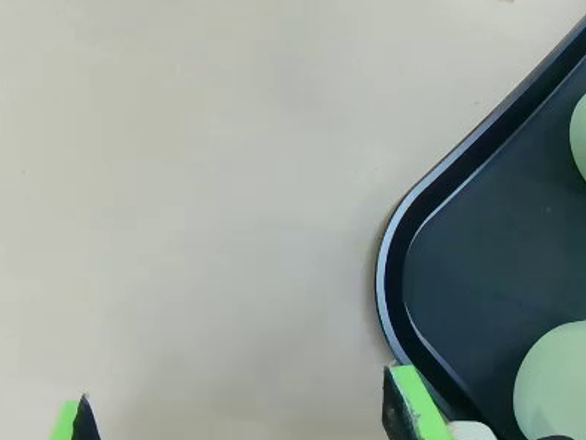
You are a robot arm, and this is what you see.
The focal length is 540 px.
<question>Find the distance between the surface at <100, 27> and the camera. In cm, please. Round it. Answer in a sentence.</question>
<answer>The camera is separated from the surface at <100, 27> by 27 centimetres.</answer>
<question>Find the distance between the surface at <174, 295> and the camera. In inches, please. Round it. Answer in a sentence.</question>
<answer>The surface at <174, 295> has a depth from the camera of 10 inches.</answer>
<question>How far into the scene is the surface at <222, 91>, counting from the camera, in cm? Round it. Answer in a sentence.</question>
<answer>The surface at <222, 91> sits 26 centimetres from the camera.</answer>
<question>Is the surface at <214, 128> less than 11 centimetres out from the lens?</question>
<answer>No.</answer>
